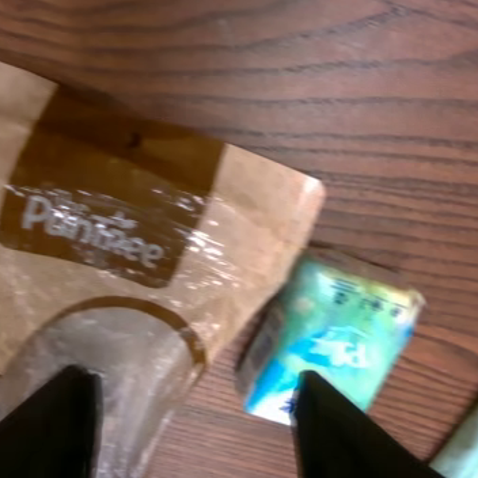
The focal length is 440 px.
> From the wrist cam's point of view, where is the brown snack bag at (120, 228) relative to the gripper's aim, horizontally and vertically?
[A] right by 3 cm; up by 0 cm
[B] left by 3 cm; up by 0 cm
[B] left by 3 cm; up by 0 cm
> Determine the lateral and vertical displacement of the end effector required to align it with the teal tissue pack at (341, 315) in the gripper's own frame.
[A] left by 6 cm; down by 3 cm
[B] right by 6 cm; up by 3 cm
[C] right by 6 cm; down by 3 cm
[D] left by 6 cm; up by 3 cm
[C] right by 6 cm; down by 3 cm
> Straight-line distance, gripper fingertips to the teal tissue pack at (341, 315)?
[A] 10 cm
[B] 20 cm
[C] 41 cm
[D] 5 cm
[A] 10 cm
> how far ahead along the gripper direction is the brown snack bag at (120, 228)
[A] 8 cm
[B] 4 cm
[A] 8 cm
